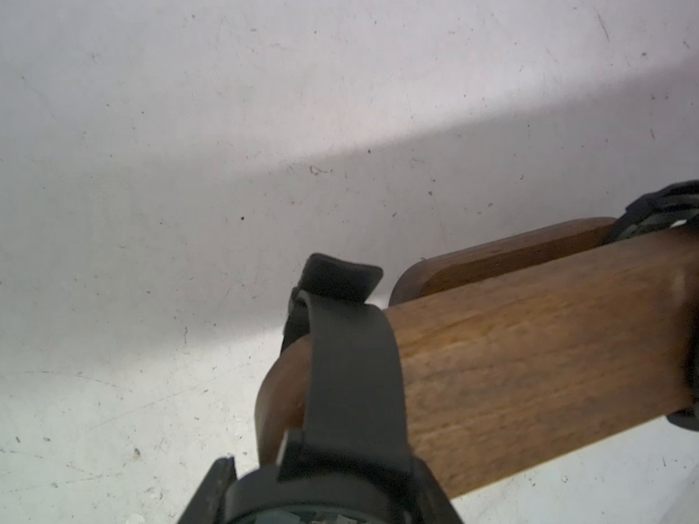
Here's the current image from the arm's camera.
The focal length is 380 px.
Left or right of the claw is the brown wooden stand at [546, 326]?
Right, that's it.
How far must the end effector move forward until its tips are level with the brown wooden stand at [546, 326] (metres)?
About 0.032 m.
